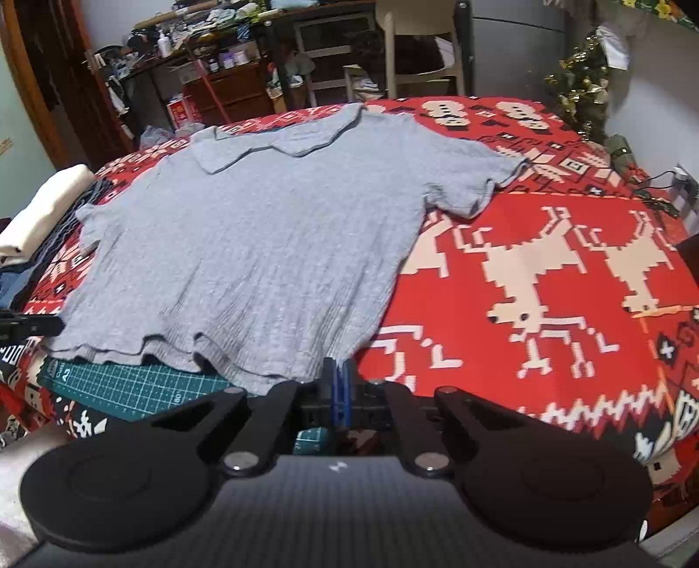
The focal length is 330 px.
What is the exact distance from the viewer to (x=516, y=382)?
0.505 ft

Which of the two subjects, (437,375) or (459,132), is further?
(459,132)

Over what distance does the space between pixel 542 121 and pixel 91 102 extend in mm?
2684

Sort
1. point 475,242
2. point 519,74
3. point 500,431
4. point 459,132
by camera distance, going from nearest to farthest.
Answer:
point 500,431
point 475,242
point 459,132
point 519,74

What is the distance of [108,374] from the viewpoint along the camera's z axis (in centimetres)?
20.2

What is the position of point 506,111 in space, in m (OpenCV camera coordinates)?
(0.269, -0.279, 0.407)

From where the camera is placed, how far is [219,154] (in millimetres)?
409

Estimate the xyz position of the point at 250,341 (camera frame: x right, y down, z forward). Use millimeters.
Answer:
(-55, 34, 199)

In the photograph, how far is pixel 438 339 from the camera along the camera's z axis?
0.18 meters

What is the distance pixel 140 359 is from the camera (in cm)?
20.3

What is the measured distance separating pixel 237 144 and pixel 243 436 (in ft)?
1.45

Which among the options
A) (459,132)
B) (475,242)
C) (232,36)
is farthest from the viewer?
(232,36)

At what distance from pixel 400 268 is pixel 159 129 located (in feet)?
7.77

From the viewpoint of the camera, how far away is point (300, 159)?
1.159 ft

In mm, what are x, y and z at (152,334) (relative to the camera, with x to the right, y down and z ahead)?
(-140, 35, 218)

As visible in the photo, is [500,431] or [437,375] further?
[437,375]

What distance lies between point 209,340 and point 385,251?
137 millimetres

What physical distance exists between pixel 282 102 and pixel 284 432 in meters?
1.88

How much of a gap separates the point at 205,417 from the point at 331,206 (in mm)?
234

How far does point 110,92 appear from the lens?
1.38 m

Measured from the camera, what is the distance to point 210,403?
0.257ft

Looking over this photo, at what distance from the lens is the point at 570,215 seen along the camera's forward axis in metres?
0.23
